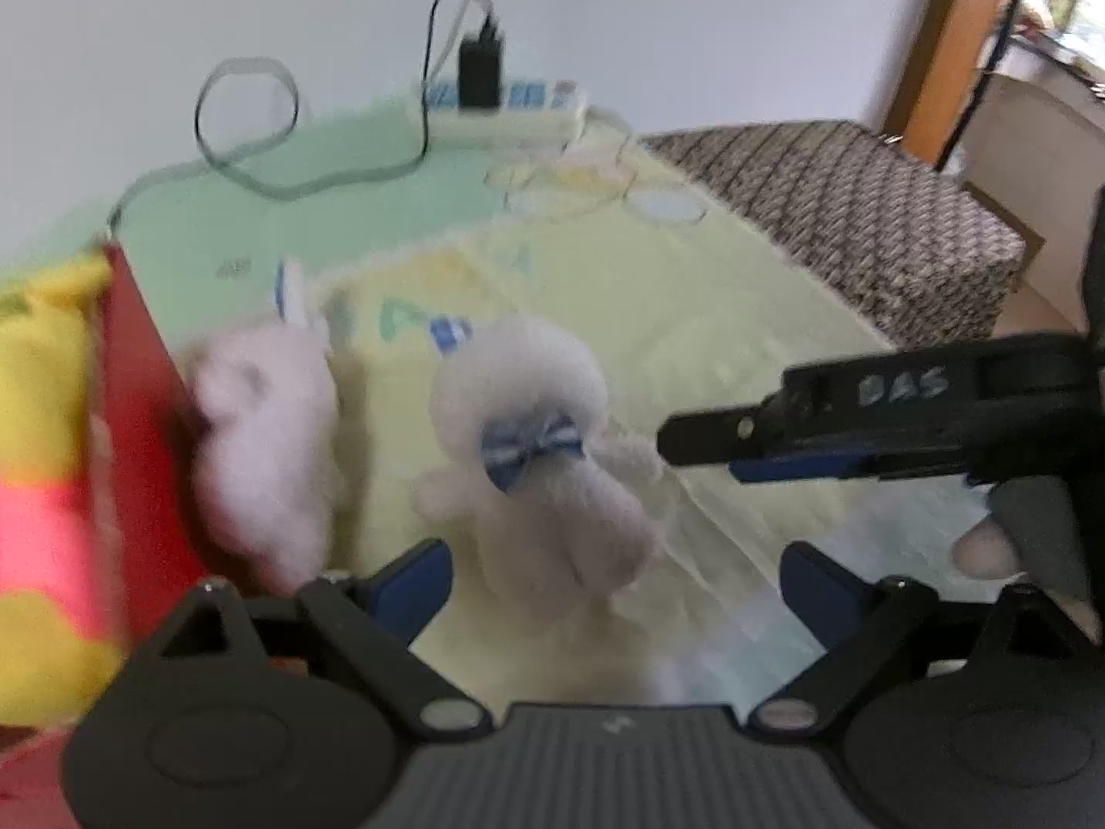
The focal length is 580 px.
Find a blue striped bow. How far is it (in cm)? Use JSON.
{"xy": [508, 443], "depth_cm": 21.3}
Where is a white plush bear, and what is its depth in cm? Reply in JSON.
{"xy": [520, 398], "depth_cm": 21.5}
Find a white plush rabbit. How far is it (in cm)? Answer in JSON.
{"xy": [264, 384], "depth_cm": 19.1}
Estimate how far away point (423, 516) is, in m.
0.244
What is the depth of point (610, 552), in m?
0.217
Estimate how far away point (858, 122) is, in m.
1.066
